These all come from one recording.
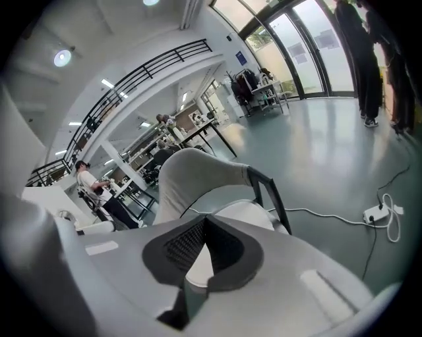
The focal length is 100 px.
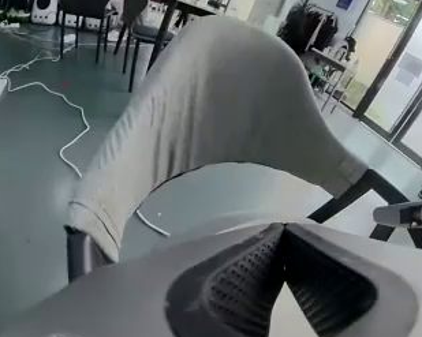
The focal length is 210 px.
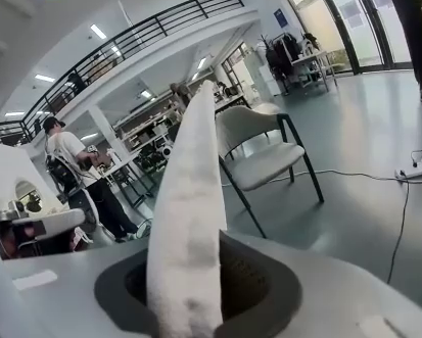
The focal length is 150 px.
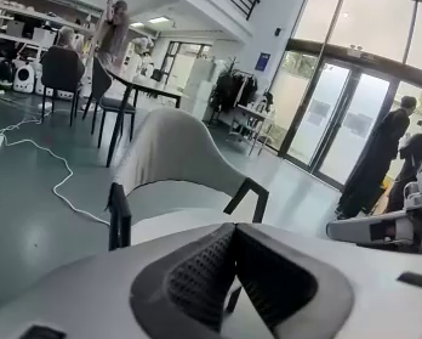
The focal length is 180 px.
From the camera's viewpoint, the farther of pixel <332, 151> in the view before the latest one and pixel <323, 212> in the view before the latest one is pixel <332, 151> in the view before the latest one.
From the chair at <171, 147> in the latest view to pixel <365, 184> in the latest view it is 7 feet.
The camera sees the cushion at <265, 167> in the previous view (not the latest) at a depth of 3 feet.
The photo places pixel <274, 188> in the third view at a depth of 4 feet.
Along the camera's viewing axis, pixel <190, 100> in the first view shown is 15 feet out.
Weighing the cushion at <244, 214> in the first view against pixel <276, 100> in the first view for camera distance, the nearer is the cushion at <244, 214> in the first view.
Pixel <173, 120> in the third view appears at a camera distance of 13 feet.
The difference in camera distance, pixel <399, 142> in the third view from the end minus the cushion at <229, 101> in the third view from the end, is 7 feet.
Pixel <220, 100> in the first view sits 14 feet from the camera.
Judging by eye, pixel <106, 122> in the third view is 12 feet from the camera.
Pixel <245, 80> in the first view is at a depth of 8 feet.
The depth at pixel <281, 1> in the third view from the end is 10 feet.
